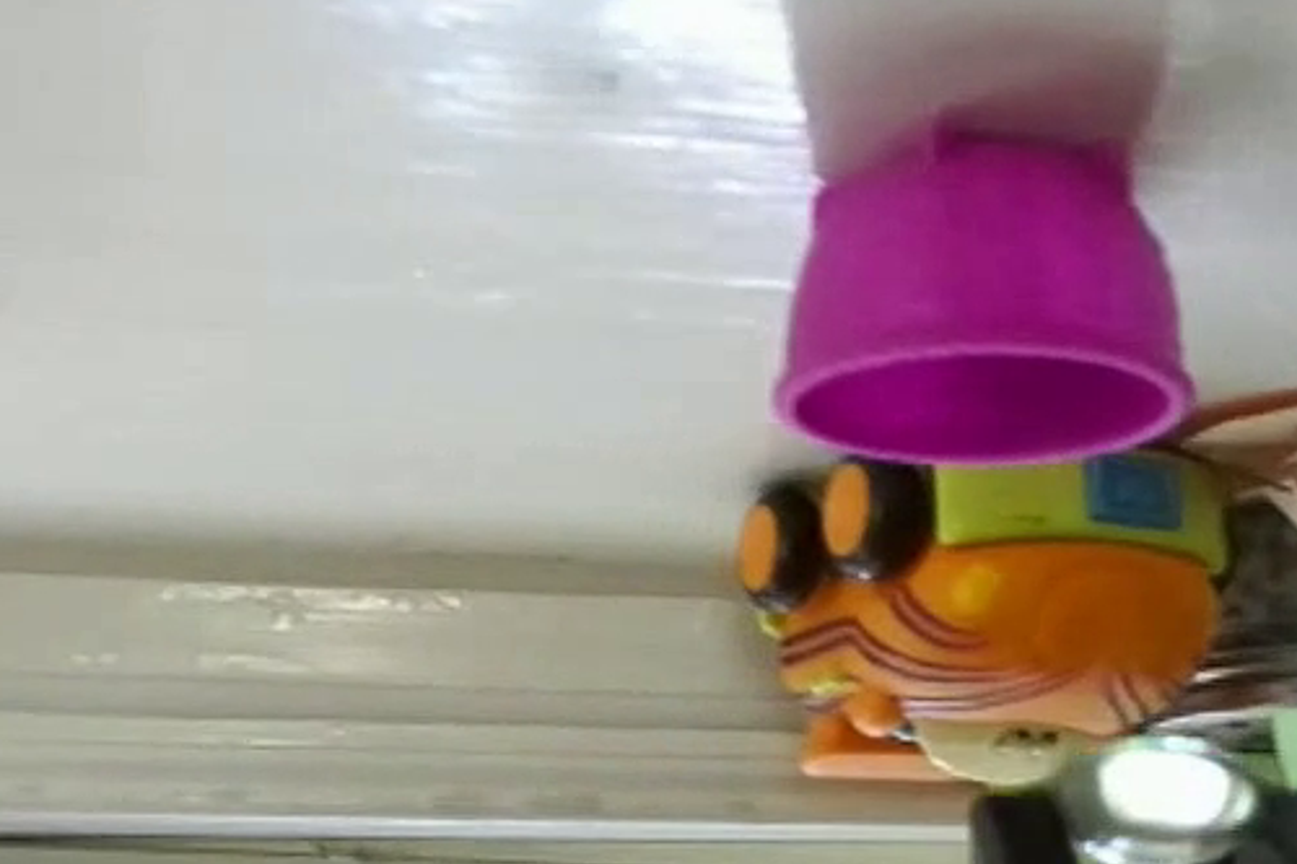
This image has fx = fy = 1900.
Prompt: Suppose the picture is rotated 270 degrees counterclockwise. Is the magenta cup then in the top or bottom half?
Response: bottom

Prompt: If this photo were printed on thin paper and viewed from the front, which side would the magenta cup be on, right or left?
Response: right

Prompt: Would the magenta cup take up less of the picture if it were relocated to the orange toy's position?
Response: yes

